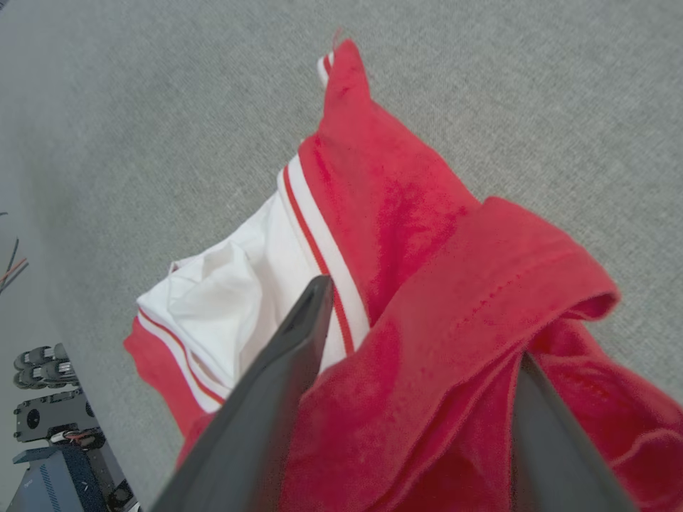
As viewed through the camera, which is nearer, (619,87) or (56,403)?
(619,87)

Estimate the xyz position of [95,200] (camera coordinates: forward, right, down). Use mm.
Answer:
(233, -155, -35)

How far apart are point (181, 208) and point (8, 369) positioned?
0.852m

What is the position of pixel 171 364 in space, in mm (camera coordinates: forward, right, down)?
(173, -80, 51)

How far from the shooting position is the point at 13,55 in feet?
1.030

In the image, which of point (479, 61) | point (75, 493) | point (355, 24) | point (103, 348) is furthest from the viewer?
point (75, 493)

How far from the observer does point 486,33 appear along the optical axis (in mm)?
153

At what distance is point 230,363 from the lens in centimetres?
14.7

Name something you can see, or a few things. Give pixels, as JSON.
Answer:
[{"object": "red garment", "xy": [388, 207]}]

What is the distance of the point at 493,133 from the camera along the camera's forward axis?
143 mm

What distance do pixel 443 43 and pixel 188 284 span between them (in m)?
0.160

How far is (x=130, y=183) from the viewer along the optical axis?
221mm

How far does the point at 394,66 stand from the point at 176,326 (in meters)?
0.155

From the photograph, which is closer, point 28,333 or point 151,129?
point 151,129

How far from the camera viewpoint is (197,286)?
150 mm

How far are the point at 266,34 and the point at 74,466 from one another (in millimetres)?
547

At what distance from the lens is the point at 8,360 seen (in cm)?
76.1

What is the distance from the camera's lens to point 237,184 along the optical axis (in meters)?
0.186
